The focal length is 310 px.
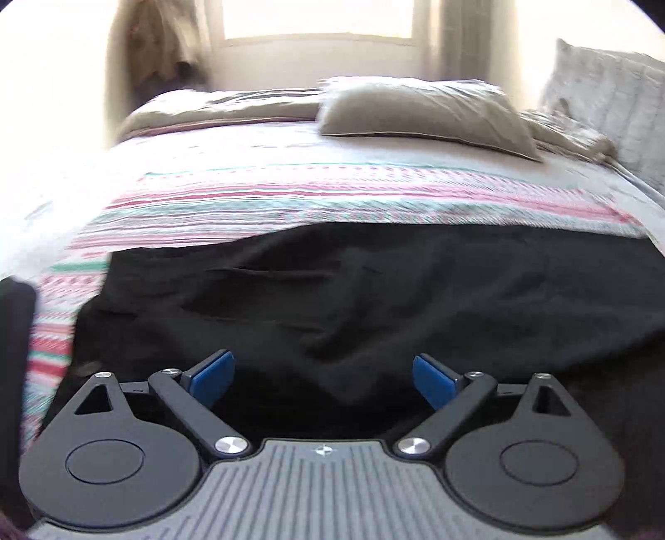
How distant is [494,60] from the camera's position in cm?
178.2

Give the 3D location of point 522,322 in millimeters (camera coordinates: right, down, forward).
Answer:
(163, 33, 216)

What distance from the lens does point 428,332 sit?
0.696ft

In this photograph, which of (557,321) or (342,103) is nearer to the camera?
(557,321)

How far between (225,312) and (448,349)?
0.548 ft

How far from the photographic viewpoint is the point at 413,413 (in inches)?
6.40

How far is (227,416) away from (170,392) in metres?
0.09

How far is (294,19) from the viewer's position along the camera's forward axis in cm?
171.2

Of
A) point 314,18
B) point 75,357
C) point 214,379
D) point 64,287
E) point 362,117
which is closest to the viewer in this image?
point 214,379

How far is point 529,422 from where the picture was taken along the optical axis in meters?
0.06

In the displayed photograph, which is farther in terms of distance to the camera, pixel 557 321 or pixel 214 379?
pixel 557 321

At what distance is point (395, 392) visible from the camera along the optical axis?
0.17m

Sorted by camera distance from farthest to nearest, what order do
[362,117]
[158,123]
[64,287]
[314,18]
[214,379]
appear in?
[314,18]
[158,123]
[362,117]
[64,287]
[214,379]

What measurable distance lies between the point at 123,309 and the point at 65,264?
16.1 cm

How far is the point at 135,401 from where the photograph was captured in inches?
3.10

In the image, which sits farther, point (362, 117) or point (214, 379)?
point (362, 117)

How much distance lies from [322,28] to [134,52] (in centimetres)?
139.4

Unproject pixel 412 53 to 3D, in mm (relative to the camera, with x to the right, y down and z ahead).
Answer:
(714, -1857, 1941)

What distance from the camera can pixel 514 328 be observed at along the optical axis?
21.2 cm

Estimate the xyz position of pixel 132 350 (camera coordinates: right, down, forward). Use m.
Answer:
(-0.138, 0.049, 0.188)

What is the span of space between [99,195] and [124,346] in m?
0.42

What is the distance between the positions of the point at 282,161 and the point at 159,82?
183.2 cm

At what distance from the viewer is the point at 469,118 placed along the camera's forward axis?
2.110ft
